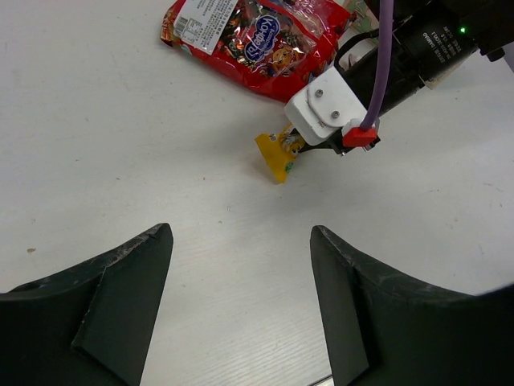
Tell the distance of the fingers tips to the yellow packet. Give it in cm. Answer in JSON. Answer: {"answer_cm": 24.2}
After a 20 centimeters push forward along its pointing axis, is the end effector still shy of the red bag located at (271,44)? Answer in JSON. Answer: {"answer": true}
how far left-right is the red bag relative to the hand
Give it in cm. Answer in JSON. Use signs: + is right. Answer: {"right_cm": 3.1}
